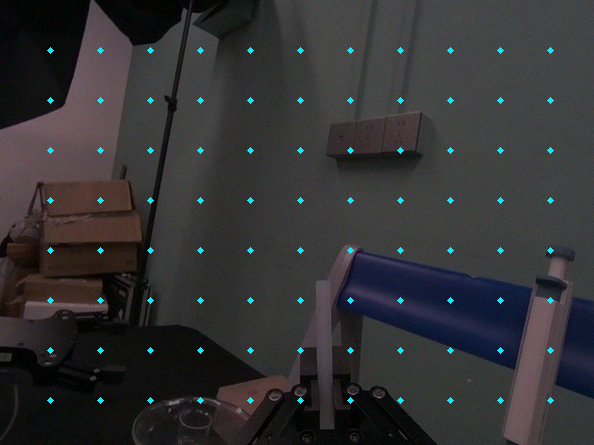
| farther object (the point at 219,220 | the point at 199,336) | point at 219,220 |
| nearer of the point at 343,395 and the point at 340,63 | point at 343,395 |
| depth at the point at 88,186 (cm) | 166.4 |
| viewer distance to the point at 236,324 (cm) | 121.9 |
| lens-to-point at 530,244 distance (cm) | 63.3 |
